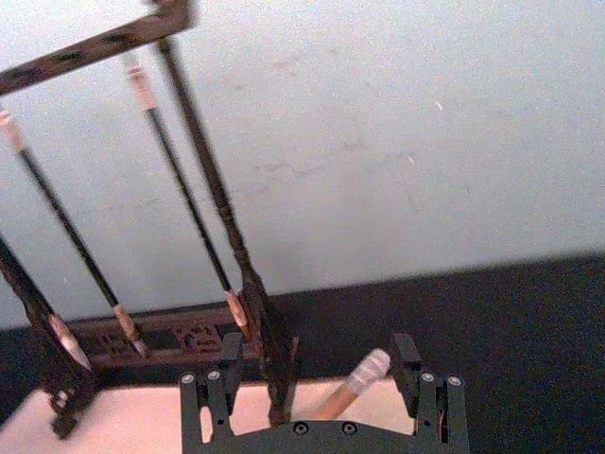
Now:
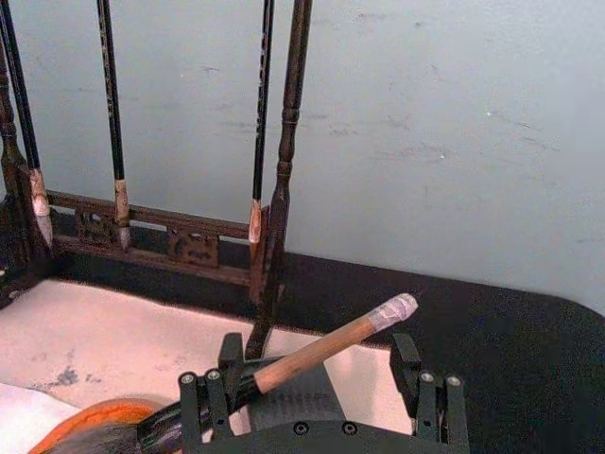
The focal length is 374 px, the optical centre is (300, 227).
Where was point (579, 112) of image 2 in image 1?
[534, 68]
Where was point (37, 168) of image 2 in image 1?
[53, 315]
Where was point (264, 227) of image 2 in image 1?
[246, 309]
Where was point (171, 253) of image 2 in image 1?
[184, 347]
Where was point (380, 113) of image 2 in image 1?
[334, 142]
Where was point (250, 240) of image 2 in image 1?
[239, 324]
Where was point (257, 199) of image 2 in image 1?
[228, 289]
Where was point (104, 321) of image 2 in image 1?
[153, 420]
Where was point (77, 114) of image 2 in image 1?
[84, 234]
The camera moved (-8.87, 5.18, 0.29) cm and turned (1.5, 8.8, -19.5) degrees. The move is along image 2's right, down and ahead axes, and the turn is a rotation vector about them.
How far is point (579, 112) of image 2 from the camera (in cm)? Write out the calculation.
Same point in image 1: (534, 68)
Lens distortion: small
Corrected for the turn = (534, 68) rotated by (-1.5, -8.8, 19.5) degrees = (493, 162)
Shift in x = 493 − 579 = -86 px
Pixels from centre = 493 − 300 = 193 px
Depth = (focal length × move right − pixels from centre × move ahead) ÷ shift = (374 × (-8.87) − 193 × 0.29) ÷ (-86) = (-3317.38 − 55.97) ÷ (-86) = -3373.35 ÷ (-86) = 39.2 cm
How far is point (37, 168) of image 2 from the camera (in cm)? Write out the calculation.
Same point in image 1: (53, 315)
Lens distortion: small
Corrected for the turn = (53, 315) rotated by (-1.5, -8.8, 19.5) degrees = (-60, 227)
Shift in x = -60 − 37 = -97 px
Pixels from centre = -60 − 300 = -360 px
Depth = (focal length × move right − pixels from centre × move ahead) ÷ shift = (374 × (-8.87) − (-360) × 0.29) ÷ (-97) = (-3317.38 − (-104.4)) ÷ (-97) = -3212.98 ÷ (-97) = 33.1 cm
